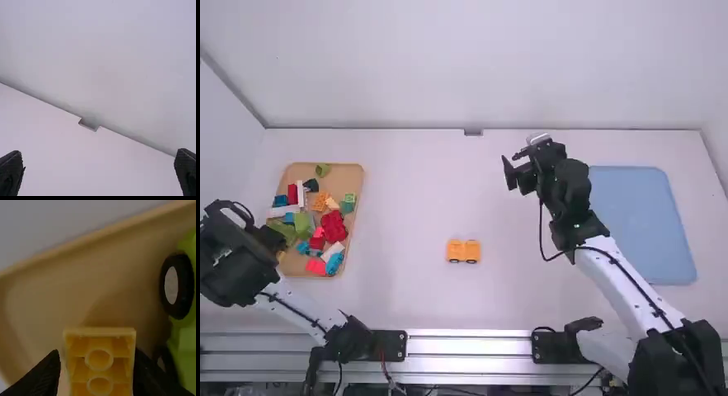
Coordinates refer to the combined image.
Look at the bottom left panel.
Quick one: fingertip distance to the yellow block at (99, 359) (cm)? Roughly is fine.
2 cm
